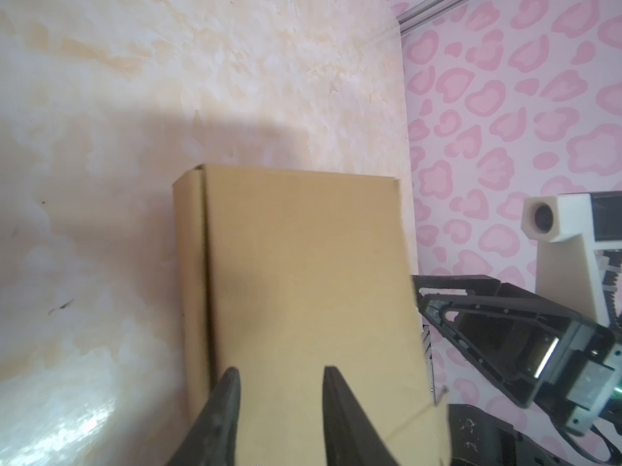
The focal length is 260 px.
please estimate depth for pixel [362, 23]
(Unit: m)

Relative to the camera, pixel [362, 23] sits at a depth of 0.465 m.

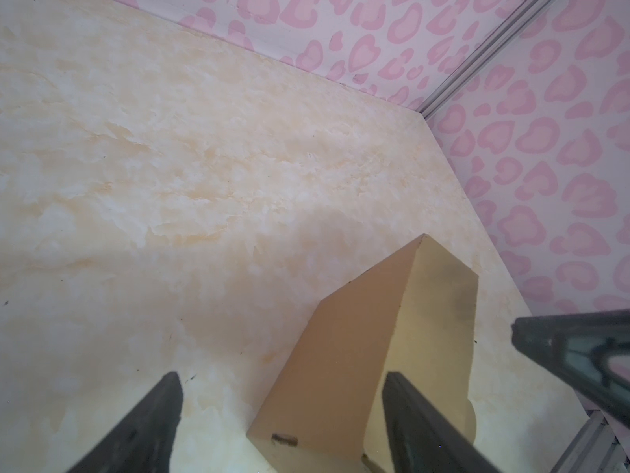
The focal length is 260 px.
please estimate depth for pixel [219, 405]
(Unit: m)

Relative to the camera, pixel [219, 405] sits at a depth of 0.215 m.

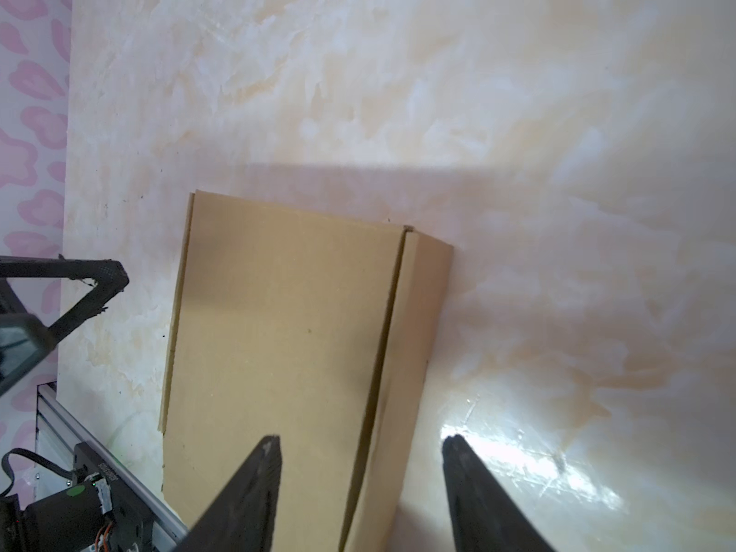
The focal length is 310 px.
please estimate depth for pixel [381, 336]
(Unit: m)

Relative to the camera, pixel [381, 336] sits at a depth of 0.118 m.

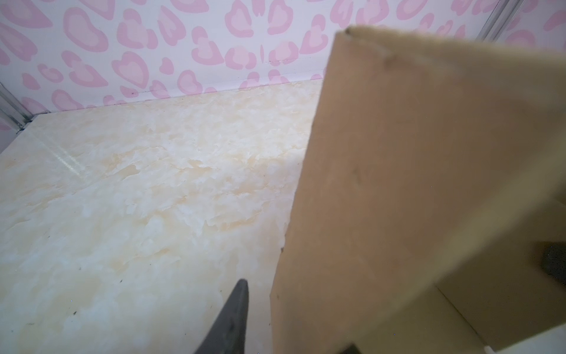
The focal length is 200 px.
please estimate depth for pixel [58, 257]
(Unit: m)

Relative to the camera, pixel [58, 257] sits at a depth of 0.253 m.

